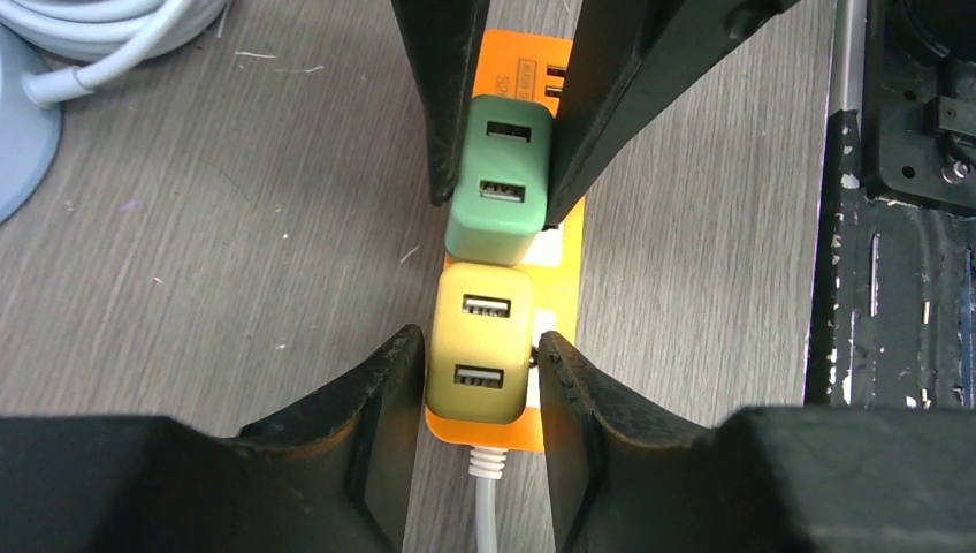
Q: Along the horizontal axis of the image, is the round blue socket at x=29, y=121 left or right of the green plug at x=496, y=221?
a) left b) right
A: a
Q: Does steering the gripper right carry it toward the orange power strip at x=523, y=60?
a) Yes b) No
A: a
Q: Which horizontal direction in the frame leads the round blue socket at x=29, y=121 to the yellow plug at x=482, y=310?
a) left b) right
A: b
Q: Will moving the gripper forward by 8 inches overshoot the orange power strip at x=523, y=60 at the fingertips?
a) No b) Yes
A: b
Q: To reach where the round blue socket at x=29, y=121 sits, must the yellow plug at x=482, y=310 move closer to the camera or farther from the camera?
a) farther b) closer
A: a
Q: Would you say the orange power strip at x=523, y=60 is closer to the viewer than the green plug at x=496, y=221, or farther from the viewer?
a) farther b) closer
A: a
